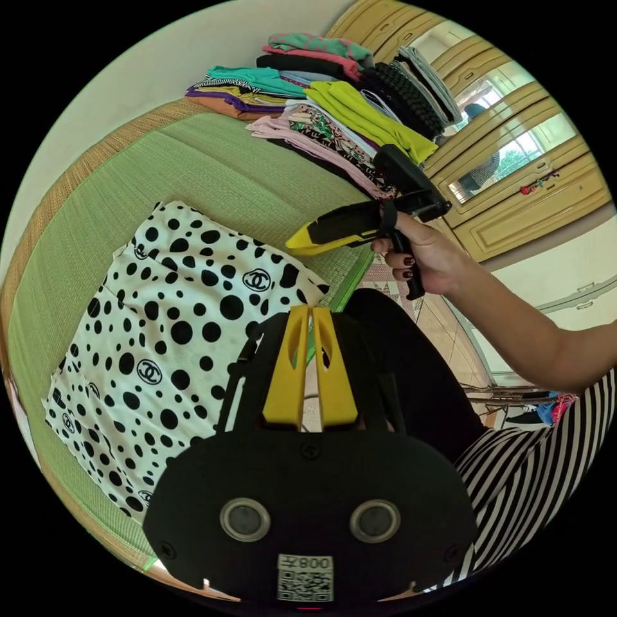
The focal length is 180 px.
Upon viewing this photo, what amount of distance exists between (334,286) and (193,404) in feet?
0.894

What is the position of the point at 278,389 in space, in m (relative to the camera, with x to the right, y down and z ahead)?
(-0.014, 0.032, 0.072)

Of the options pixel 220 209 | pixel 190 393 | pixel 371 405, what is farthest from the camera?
pixel 220 209

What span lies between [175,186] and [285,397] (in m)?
0.409

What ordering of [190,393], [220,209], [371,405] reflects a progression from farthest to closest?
[220,209], [190,393], [371,405]

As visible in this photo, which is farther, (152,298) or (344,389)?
(152,298)

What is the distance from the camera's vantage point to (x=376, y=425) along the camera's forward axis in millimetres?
58

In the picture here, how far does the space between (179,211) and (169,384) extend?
26.6 centimetres

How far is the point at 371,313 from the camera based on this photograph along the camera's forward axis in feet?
0.892

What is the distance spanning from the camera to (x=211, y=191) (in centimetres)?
25.8

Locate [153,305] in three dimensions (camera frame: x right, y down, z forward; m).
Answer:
(-0.215, -0.012, 0.189)

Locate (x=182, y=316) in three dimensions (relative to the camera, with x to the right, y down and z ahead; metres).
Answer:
(-0.171, 0.002, 0.203)

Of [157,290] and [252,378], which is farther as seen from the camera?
[157,290]

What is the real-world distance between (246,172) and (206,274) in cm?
25.1

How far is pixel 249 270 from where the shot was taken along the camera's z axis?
9.35 inches

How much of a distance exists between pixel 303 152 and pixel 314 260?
0.343 m

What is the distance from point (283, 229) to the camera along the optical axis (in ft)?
0.950

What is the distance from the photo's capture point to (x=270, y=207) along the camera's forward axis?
0.292 metres

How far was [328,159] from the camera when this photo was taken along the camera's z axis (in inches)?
14.02

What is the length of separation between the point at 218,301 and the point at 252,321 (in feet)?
0.176

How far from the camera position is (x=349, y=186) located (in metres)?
0.391

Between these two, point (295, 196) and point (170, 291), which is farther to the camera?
point (295, 196)

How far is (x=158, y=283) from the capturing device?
195 millimetres
